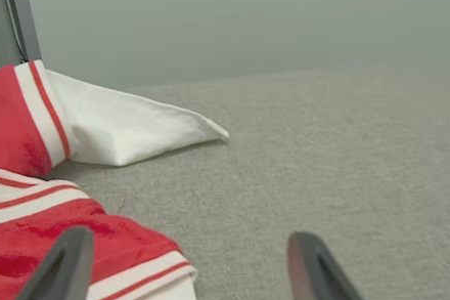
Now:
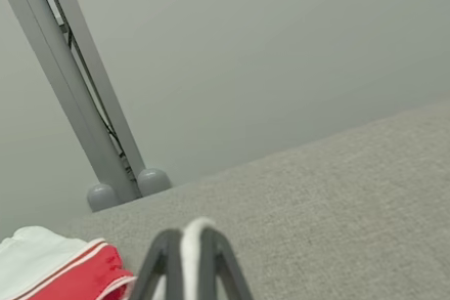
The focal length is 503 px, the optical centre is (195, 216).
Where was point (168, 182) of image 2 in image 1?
hidden
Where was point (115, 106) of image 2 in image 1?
[31, 34]
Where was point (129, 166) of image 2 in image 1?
hidden
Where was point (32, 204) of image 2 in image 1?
out of view
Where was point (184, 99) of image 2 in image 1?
[96, 43]
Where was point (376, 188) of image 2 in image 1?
[210, 108]
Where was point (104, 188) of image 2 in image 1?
hidden
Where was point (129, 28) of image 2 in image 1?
out of view
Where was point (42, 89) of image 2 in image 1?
out of view
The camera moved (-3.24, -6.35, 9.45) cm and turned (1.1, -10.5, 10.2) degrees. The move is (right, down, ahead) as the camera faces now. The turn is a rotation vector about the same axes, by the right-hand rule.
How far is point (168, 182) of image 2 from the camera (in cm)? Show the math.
In image 1: hidden, so can't triangulate
Depth ≈ 65.4 cm
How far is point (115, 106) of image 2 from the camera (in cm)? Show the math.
In image 1: (31, 34)
Lens distortion: small
With the camera's turn undone = (31, 34) rotated by (-1.1, 10.5, -10.2) degrees = (102, 75)
Parallax in y = 75 − 106 = -31 px
Pixels from centre = 75 − 216 = -141 px
Depth = (focal length × move down − pixels from centre × move ahead) ÷ parallax = (503 × (-6.35) − (-141) × 9.45) ÷ (-31) = (-3194.05 − (-1332.45)) ÷ (-31) = -1861.6 ÷ (-31) = 60.1 cm
